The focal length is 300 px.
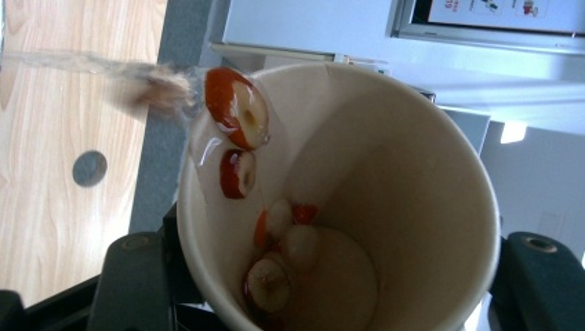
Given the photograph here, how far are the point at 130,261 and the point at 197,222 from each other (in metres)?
0.016

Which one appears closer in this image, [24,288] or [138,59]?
[24,288]

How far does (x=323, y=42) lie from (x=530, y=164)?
157.8 centimetres

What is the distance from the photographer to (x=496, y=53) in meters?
1.272

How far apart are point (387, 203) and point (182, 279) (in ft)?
0.266

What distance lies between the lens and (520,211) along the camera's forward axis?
1.962 metres

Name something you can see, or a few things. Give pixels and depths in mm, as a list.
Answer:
- cup (385, 171): 114 mm

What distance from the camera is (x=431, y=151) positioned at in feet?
0.298

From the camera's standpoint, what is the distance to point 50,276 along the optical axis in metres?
0.371

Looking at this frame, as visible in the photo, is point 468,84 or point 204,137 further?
point 468,84

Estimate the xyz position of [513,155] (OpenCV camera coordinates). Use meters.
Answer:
(1.451, -0.073, 1.933)

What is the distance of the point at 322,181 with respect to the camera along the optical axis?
0.456ft

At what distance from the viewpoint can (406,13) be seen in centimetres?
131.7

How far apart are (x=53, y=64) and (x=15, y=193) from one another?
0.472 feet

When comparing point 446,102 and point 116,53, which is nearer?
point 116,53

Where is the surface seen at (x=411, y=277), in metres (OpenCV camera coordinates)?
(0.039, 0.036, 0.096)

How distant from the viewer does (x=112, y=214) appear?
44.3cm

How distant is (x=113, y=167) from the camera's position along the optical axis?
1.400 ft
